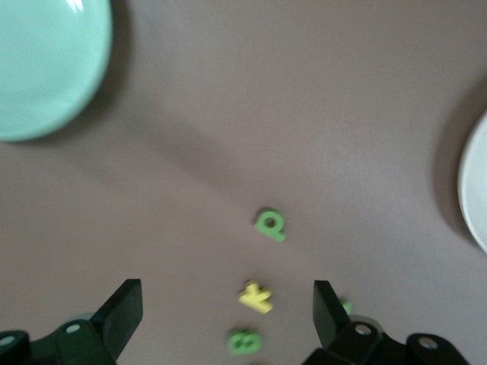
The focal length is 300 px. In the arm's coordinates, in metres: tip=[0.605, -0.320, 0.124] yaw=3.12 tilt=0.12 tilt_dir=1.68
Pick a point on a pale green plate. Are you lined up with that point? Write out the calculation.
Pale green plate: at (55, 41)
Spot straight below the gripper: (233, 220)
Gap right in the picture ≈ -0.147 m
Gap up in the picture ≈ 0.167 m
Picture right, in the arm's axes = (cos(yaw), sin(yaw)) = (cos(3.12), sin(3.12)) = (-1.000, 0.022)
Picture up, in the arm's axes = (-sin(yaw), cos(yaw)) = (-0.022, -1.000)
Move = gap right · picture right + gap up · picture up = -0.147 · (-1.000, 0.022) + 0.167 · (-0.022, -1.000) = (0.143, -0.170) m
Goal = tip + move = (0.605, -0.320) + (0.143, -0.170) = (0.748, -0.490) m
Distance to move = √(0.143² + (-0.170)²) = 0.222 m
Lined up (within 0.02 m)? 0.222 ≥ 0.02, so no
